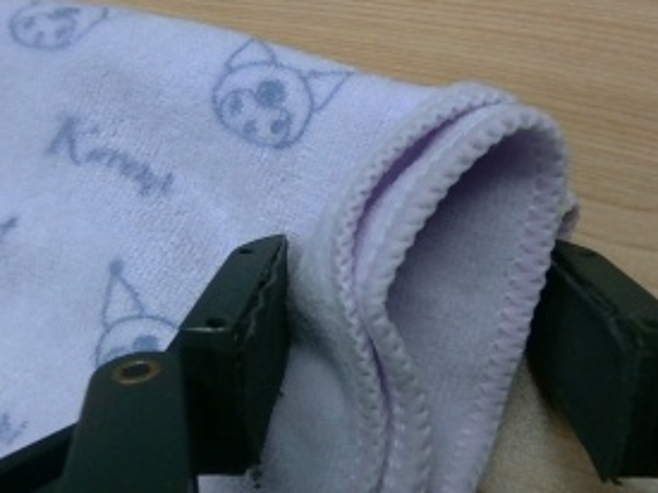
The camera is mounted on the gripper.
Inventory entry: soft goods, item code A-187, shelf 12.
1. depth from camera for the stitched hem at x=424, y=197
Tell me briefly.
It's 0.07 m away.
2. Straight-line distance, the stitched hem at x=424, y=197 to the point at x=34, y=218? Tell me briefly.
Just about 0.07 m.
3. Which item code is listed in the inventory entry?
The item code listed is A-187.
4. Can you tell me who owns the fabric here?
No, the photo doesn't show who it belongs to, so I can't tell.
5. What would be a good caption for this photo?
A robot gripper closes in on the folded edge of a pale lavender cloth.
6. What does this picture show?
Two black gripper fingers sit on either side of a folded, light purple cloth printed with cartoon faces and lettering, on a surface with a wood-grain look.
